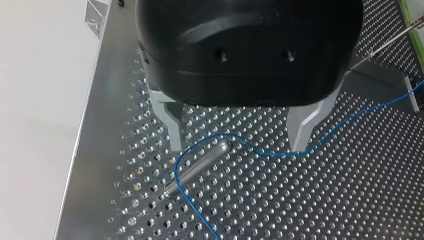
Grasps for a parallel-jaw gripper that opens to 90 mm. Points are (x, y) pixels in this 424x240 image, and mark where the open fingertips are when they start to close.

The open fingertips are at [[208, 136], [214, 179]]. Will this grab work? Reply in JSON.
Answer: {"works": true}

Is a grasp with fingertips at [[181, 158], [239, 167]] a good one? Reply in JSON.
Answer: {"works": true}

